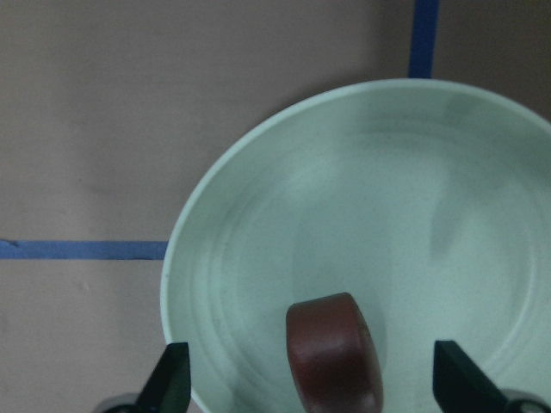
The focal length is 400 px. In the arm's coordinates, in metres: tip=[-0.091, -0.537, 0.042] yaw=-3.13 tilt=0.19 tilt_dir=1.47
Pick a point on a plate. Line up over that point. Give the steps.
Plate: pixel (399, 194)
Spot straight below the gripper: (306, 329)
Offset right in the picture ~ 0.043 m
Offset up in the picture ~ 0.055 m
Picture right, in the arm's axes = (cos(yaw), sin(yaw)) = (cos(-3.13), sin(-3.13)) = (-1.000, -0.012)
Picture up, in the arm's axes = (-sin(yaw), cos(yaw)) = (0.012, -1.000)
Move = offset right * picture right + offset up * picture up = 0.043 * (-1.000, -0.012) + 0.055 * (0.012, -1.000) = (-0.042, -0.056) m
New position = tip + move = (-0.091, -0.537) + (-0.042, -0.056) = (-0.133, -0.593) m
Distance to move = sqrt((-0.042)**2 + (-0.056)**2) = 0.070 m
Lined up before moving (within 0.02 m)? 0.070 >= 0.02, so no
